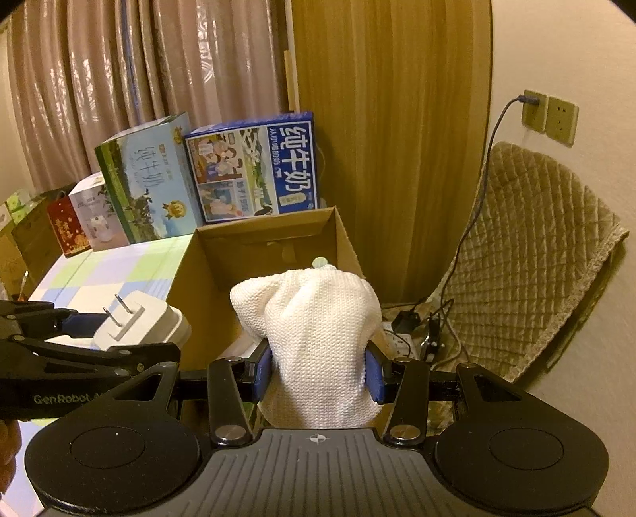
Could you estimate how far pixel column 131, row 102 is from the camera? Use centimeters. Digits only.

110.6

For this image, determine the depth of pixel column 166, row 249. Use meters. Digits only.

0.614

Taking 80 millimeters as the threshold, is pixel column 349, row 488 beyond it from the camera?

No.

